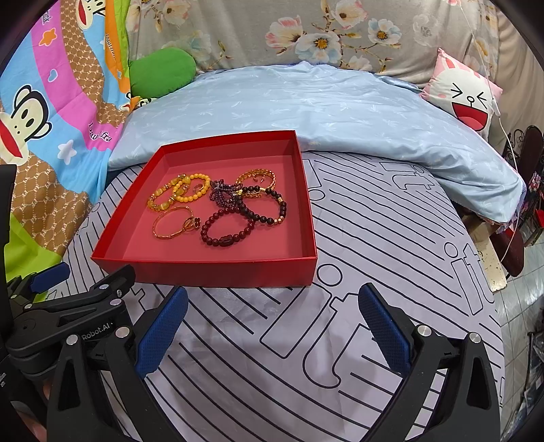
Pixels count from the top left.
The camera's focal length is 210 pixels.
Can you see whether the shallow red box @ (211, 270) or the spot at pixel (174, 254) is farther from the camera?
From the camera's viewpoint, the farther of the shallow red box @ (211, 270) and the spot at pixel (174, 254) is the spot at pixel (174, 254).
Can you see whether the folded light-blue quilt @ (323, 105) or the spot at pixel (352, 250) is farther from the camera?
From the camera's viewpoint, the farther of the folded light-blue quilt @ (323, 105) and the spot at pixel (352, 250) is the folded light-blue quilt @ (323, 105).
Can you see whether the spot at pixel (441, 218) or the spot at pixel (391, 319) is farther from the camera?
From the camera's viewpoint, the farther of the spot at pixel (441, 218) and the spot at pixel (391, 319) is the spot at pixel (441, 218).
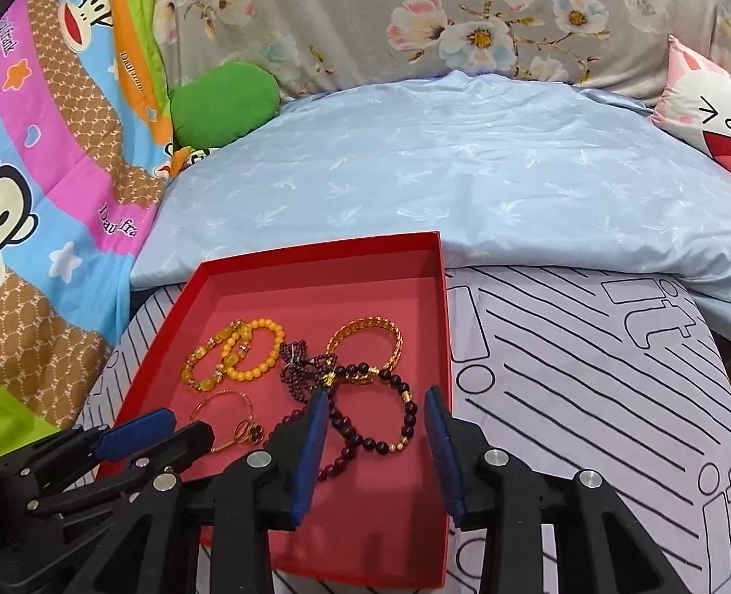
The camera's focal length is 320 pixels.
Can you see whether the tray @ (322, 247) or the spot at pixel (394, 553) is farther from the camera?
From the camera's viewpoint, the farther of the tray @ (322, 247) and the spot at pixel (394, 553) is the tray @ (322, 247).
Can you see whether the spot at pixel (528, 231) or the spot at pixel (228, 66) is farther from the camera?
From the camera's viewpoint, the farther of the spot at pixel (528, 231) and the spot at pixel (228, 66) is the spot at pixel (228, 66).
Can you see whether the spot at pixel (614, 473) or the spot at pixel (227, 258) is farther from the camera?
From the camera's viewpoint, the farther of the spot at pixel (614, 473) and the spot at pixel (227, 258) is the spot at pixel (227, 258).
